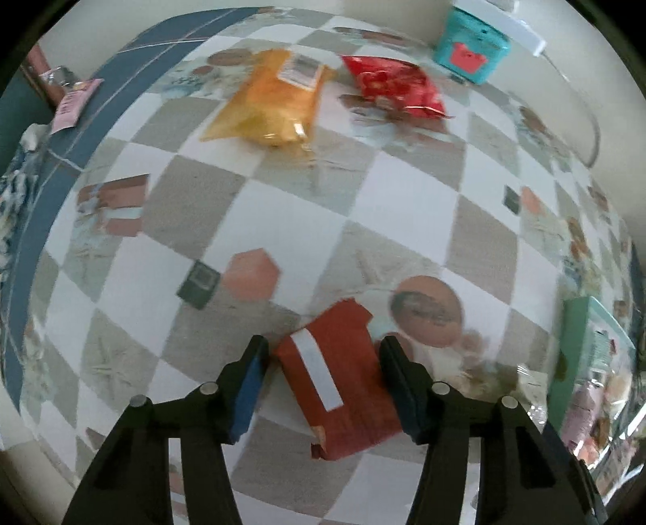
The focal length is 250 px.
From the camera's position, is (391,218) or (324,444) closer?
(324,444)

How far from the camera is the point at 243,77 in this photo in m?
0.158

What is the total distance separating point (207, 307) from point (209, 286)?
0.011 meters

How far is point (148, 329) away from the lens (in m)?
0.118

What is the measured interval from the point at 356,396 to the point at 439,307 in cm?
7.2

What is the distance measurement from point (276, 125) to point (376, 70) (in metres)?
0.095

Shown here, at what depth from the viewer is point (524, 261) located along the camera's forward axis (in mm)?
146

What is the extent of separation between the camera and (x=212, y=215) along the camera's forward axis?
133 millimetres

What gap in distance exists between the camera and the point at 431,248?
140 millimetres

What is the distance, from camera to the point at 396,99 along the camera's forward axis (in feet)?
0.433

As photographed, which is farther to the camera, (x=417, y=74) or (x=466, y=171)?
(x=466, y=171)

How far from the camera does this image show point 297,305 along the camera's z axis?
0.128 meters

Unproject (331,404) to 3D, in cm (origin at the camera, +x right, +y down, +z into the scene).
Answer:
(0.4, 5.6, 10.0)

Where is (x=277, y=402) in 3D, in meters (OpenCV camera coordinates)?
(-0.023, 0.066, 0.118)

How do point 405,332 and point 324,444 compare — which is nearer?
point 324,444

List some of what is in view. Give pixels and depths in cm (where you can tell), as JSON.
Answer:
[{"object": "teal box", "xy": [470, 51]}, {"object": "white strip", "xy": [318, 371], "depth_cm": 10.5}, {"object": "shiny red packet", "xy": [398, 85], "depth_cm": 13.2}, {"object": "orange packet", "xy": [271, 99], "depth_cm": 10.9}]

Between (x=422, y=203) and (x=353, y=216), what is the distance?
0.157 feet

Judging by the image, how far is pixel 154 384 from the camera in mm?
112
